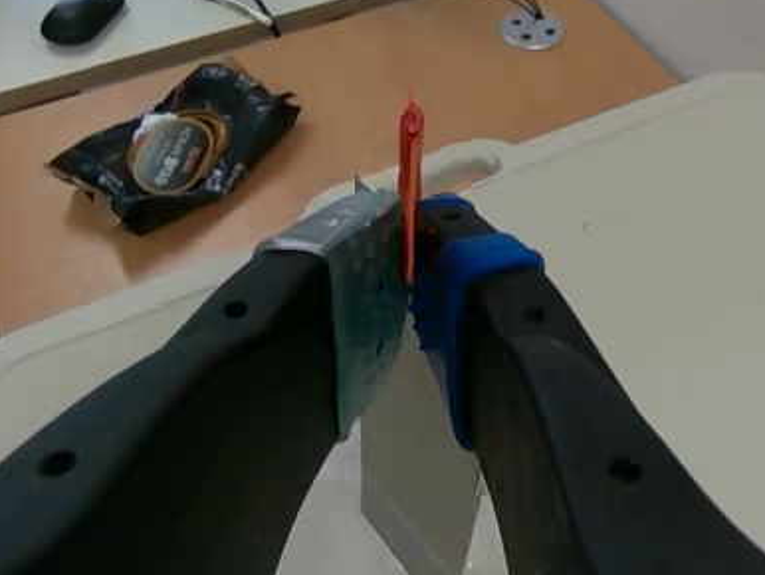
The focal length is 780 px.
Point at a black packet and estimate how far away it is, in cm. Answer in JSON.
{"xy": [169, 161], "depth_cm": 72.2}
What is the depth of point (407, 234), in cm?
12.3
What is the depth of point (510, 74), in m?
0.854
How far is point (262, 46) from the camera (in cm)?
87.4
